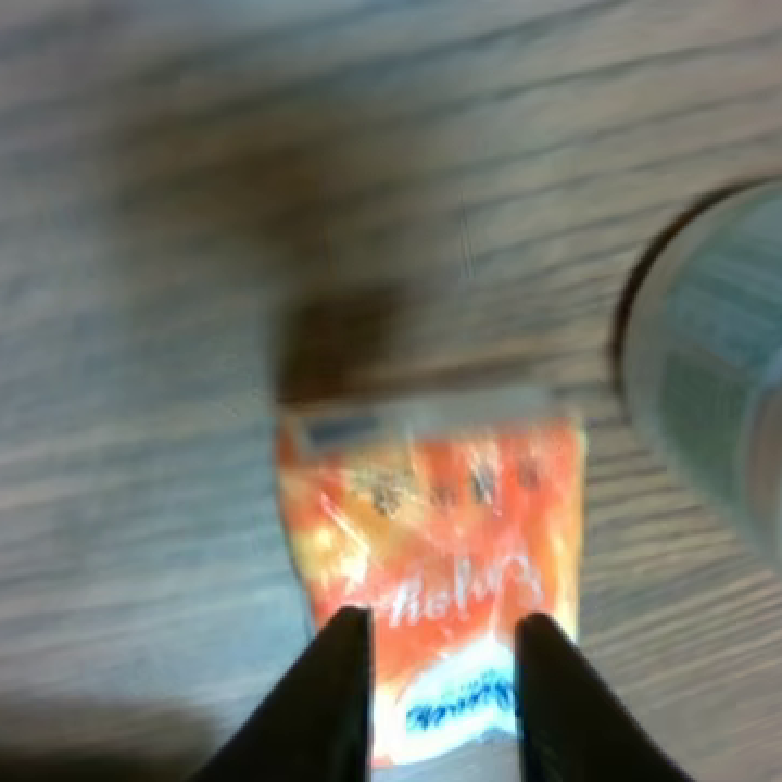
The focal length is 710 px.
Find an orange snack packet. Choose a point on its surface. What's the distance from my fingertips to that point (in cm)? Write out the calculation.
Where the fingertips would meet: at (450, 646), depth ≈ 9.5 cm
Orange snack packet: at (431, 481), depth ≈ 10.9 cm
Ahead = object depth - fingertip depth = 10.9 - 9.5 = 1.4 cm
Right of the fingertips ≈ -0.3 cm
Down from the fingertips ≈ -2.0 cm
Total distance = √(ahead² + right² + down²) = √(1.4² + (-0.3)² + (-2.0)²) = 2.5 cm
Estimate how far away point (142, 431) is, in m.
0.13
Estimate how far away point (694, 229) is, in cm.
13.8
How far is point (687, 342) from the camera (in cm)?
12.4
